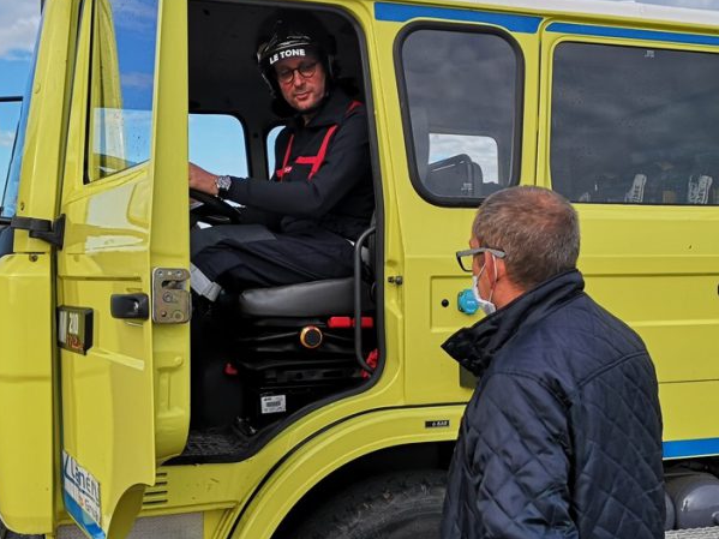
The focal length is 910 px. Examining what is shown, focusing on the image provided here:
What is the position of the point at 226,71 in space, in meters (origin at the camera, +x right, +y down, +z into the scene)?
(-0.59, -0.88, 4.13)

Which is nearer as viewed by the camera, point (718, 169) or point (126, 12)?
point (126, 12)

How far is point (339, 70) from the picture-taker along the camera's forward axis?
3557 mm

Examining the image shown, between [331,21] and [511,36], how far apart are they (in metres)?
0.65

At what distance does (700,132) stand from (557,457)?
2.09 metres

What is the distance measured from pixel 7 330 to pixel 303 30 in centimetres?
156

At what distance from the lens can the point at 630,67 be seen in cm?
333

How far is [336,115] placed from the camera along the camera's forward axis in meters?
3.33

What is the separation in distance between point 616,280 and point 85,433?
71.4 inches

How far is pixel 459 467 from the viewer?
193cm

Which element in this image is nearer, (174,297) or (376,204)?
(174,297)

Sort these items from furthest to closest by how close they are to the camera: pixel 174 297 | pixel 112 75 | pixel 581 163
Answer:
pixel 581 163
pixel 112 75
pixel 174 297

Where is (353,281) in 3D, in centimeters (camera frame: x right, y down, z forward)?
(-2, 4, 315)

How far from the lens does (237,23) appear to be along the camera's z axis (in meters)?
3.55

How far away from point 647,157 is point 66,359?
84.4 inches

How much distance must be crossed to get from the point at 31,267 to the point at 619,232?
194 cm

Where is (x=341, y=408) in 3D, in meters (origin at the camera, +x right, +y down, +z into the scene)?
(-0.06, 0.45, 2.93)

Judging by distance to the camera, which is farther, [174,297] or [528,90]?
[528,90]

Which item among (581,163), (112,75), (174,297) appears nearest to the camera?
(174,297)

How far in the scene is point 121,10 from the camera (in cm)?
271

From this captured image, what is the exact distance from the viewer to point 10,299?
8.77 feet

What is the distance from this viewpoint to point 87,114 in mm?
2871

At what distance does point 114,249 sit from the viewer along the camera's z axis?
2398 millimetres
